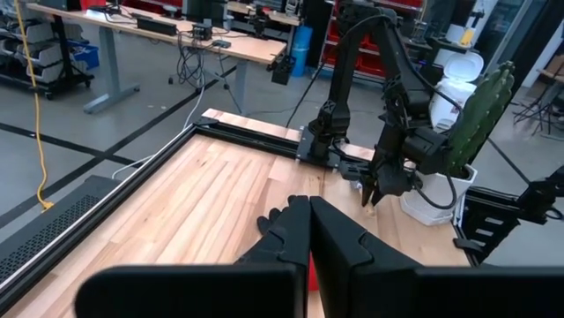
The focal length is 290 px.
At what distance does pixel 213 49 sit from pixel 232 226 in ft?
5.76

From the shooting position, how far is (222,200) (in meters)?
0.63

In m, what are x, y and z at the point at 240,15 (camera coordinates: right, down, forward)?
(-0.675, -2.224, 4.332)

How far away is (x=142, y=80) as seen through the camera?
3.28 meters

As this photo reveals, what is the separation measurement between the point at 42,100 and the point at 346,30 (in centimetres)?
297.7

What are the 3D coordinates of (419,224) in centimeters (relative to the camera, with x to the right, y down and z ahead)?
(32.4, 15.1, 68.0)

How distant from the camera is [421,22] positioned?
3842 millimetres

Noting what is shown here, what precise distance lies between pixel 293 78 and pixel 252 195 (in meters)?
3.95

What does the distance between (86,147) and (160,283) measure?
250.3 cm

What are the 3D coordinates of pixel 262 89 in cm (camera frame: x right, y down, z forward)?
(-28.6, -92.2, 367.3)

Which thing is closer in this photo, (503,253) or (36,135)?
(503,253)

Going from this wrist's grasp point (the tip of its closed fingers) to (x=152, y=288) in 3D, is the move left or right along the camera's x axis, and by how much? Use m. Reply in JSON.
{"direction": "left", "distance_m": 0.027}

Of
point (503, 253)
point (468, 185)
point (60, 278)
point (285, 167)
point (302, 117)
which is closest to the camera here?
point (60, 278)

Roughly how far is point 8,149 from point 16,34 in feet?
3.49

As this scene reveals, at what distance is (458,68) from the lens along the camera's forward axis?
3.54 metres

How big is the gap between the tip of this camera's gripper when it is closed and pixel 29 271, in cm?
50.2

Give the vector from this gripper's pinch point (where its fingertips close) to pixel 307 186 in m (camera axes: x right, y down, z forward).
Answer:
(0.047, 0.045, 0.614)

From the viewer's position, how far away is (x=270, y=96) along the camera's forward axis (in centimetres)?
355.5

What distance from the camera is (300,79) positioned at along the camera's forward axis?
435.6cm

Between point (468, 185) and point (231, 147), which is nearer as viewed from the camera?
point (468, 185)

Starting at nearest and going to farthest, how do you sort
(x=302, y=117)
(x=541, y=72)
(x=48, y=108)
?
(x=48, y=108), (x=302, y=117), (x=541, y=72)

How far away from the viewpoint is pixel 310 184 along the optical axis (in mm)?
737

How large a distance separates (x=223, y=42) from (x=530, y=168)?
348.5 cm

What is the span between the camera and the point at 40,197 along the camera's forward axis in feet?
5.34

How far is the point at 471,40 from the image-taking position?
3.41 meters

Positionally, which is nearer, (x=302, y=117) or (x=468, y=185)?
(x=468, y=185)

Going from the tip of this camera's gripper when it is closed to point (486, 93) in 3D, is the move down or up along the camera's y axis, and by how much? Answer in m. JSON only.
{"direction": "up", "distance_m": 0.153}
